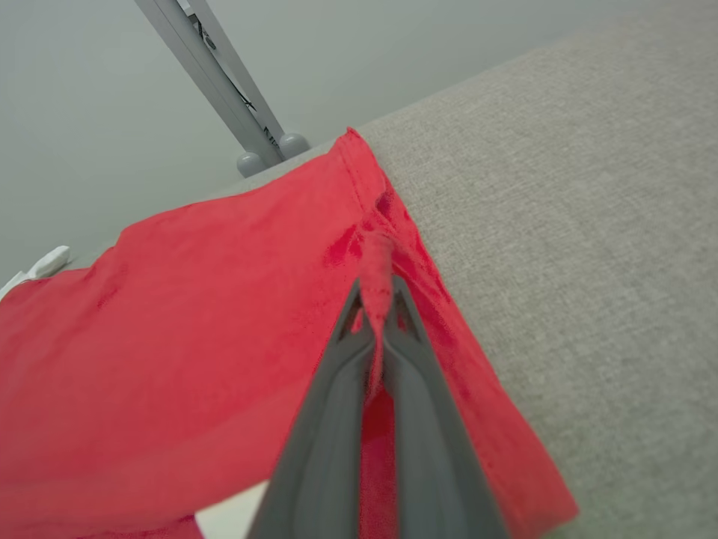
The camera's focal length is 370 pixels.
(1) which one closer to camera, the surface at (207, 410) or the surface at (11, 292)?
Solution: surface at (207, 410)
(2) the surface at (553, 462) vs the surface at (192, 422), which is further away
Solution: surface at (192, 422)
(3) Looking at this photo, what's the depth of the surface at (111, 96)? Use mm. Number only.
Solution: 457
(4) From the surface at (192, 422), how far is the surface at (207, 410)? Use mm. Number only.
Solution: 7
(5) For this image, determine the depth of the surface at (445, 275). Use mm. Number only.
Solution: 143
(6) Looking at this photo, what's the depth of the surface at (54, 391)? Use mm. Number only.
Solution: 182
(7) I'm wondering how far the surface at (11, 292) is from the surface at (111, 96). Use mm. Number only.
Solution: 305
